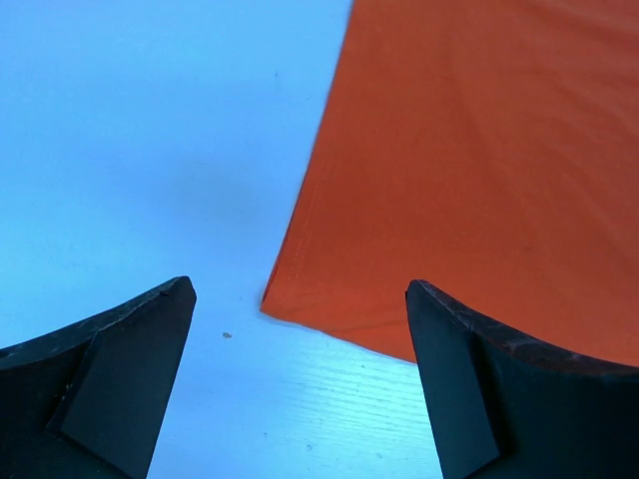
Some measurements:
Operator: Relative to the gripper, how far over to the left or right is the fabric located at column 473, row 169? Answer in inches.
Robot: Right 5.3 in.
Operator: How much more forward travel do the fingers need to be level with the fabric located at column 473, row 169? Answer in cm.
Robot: Approx. 16.5 cm.
